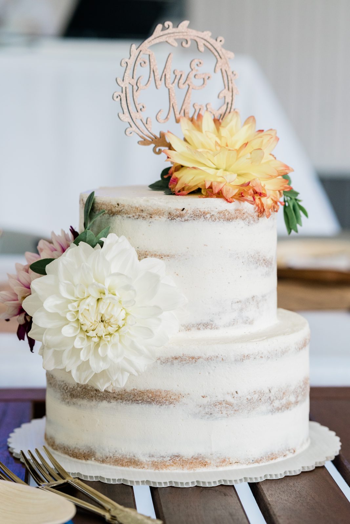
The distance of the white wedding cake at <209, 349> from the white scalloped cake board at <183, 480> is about 0.096 meters.
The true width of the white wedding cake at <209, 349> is 0.204 meters.
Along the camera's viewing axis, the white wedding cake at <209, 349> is 0.702 meters out.
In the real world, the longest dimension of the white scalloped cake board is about 0.234 meters.
